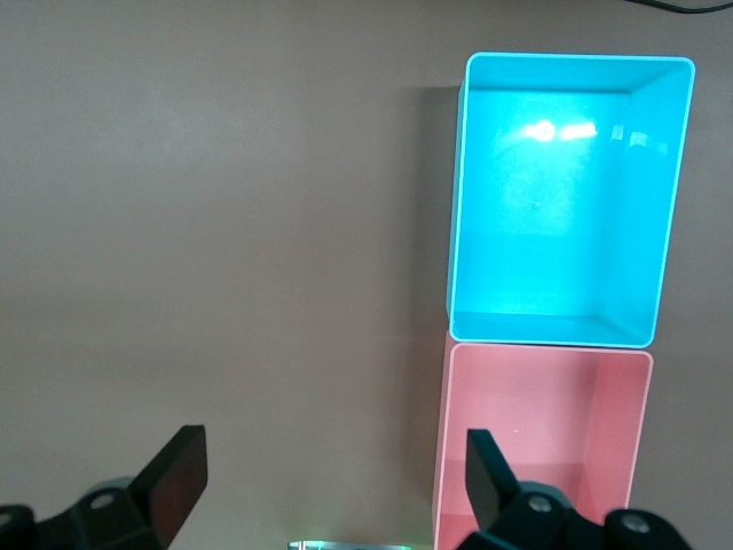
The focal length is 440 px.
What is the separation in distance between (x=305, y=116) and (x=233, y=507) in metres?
0.593

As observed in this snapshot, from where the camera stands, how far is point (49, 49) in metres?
0.572

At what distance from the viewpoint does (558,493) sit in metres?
0.659

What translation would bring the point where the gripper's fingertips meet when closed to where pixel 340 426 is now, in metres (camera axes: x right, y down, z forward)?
(-0.032, 0.162, 0.491)

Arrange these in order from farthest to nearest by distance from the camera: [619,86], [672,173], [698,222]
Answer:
1. [698,222]
2. [619,86]
3. [672,173]

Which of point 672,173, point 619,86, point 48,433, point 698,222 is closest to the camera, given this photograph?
point 672,173

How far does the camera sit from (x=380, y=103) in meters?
0.571

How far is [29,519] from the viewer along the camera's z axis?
4.19 inches

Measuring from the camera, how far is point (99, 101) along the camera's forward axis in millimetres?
582

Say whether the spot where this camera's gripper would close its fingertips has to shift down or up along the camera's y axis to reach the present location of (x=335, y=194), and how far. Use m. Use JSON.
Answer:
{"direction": "up", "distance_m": 0.170}

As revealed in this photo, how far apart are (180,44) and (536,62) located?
43.9 cm

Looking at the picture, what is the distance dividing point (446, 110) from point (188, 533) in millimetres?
743

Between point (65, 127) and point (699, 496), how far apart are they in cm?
104.6

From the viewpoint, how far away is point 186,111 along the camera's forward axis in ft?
1.906

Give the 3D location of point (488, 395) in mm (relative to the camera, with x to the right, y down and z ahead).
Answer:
(171, 171, 636)

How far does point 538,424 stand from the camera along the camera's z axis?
64.1 centimetres

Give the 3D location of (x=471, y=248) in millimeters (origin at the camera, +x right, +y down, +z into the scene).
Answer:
(139, -39, 604)

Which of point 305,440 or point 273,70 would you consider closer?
point 273,70

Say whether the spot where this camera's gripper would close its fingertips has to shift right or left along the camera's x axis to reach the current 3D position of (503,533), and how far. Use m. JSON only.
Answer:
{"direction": "right", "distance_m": 0.039}

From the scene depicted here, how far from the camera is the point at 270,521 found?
0.689m

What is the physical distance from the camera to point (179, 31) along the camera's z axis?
56.3 centimetres

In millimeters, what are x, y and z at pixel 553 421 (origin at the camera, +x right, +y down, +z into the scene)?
(268, 209, 640)

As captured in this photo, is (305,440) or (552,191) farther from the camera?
(305,440)

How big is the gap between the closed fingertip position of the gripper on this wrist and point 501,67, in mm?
471

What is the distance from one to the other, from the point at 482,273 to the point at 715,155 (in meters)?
0.332

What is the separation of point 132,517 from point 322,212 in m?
0.517
